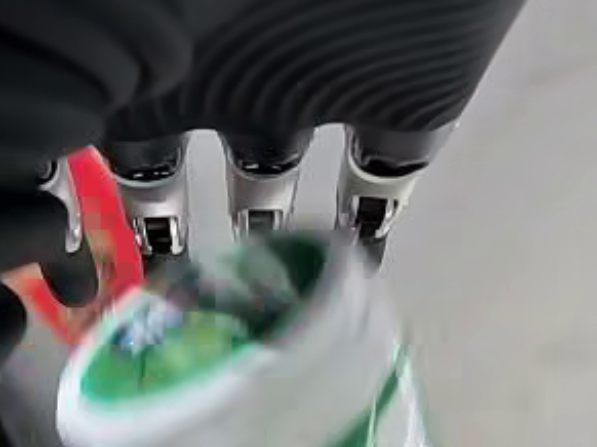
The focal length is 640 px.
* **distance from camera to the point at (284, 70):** 8.1 cm
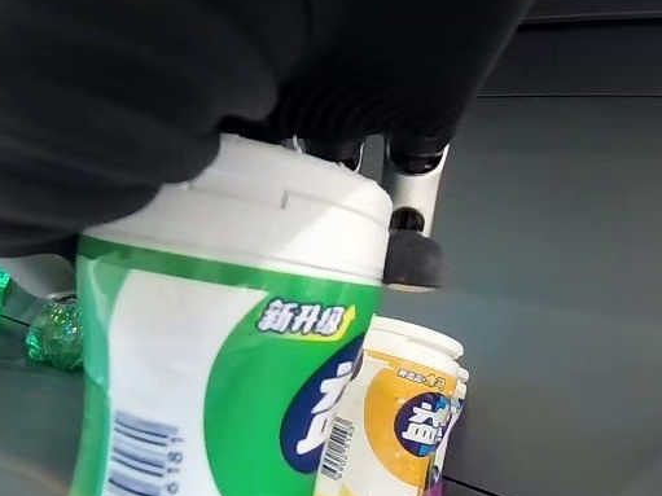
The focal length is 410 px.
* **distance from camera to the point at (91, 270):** 6.8 cm
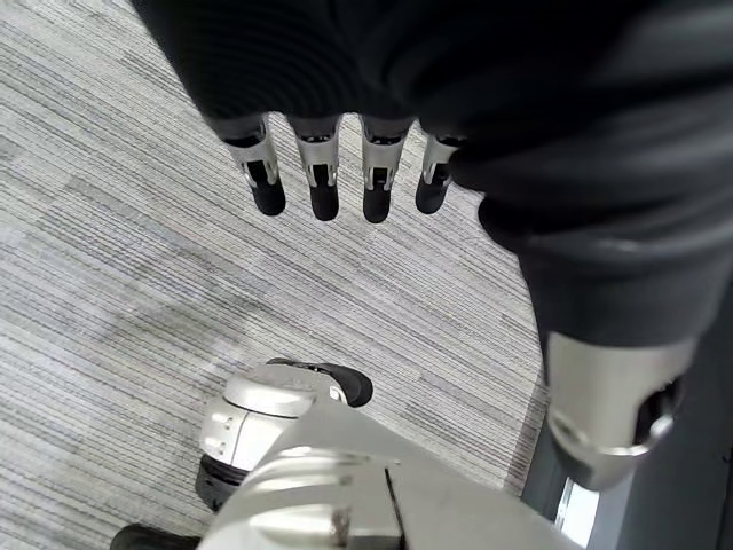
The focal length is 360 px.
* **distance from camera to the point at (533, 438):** 71.1 cm
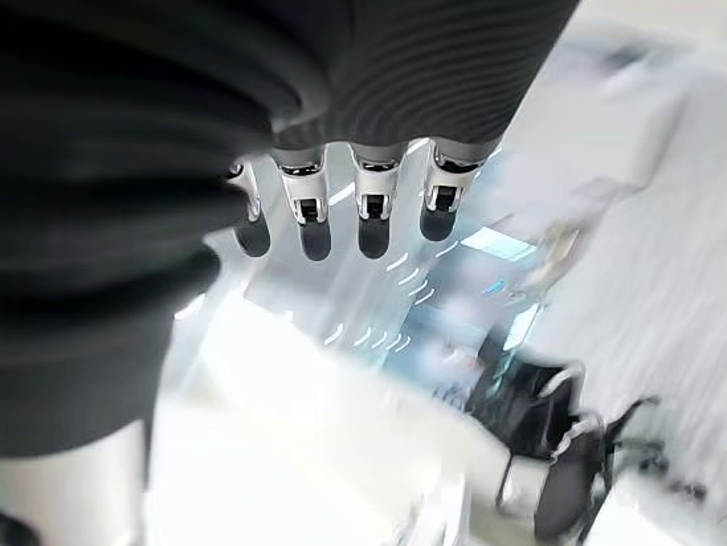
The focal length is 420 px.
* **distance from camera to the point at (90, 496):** 6.3 cm
